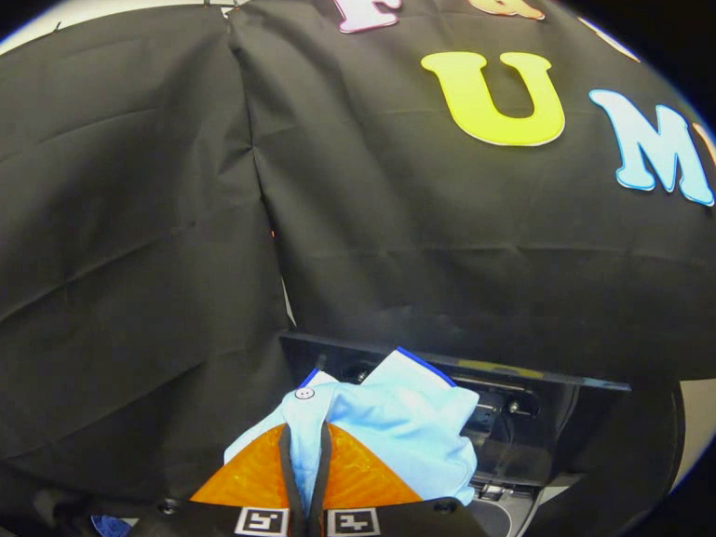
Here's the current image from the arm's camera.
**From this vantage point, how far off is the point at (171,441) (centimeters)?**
It's 57.6 cm away.

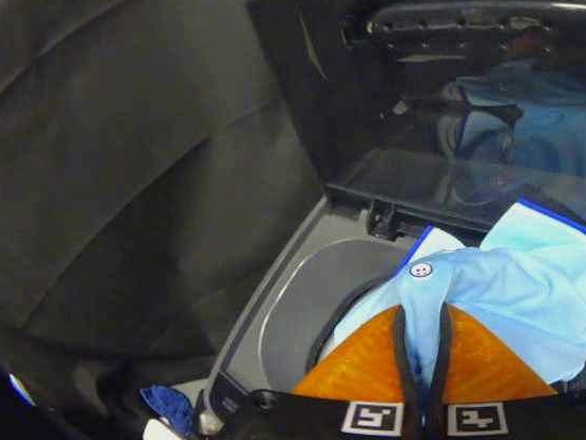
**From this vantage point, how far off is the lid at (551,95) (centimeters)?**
It's 12.5 cm away.

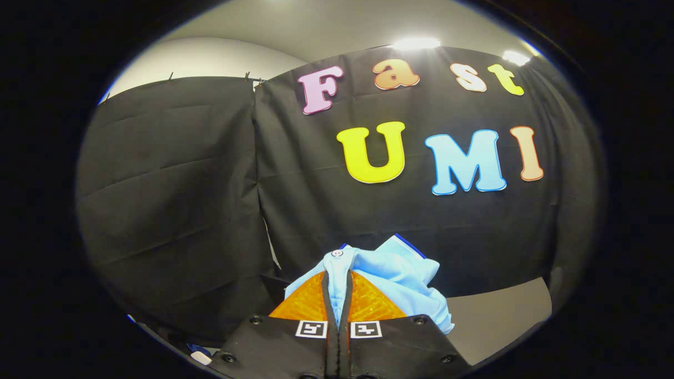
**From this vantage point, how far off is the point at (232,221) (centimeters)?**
It's 79.9 cm away.

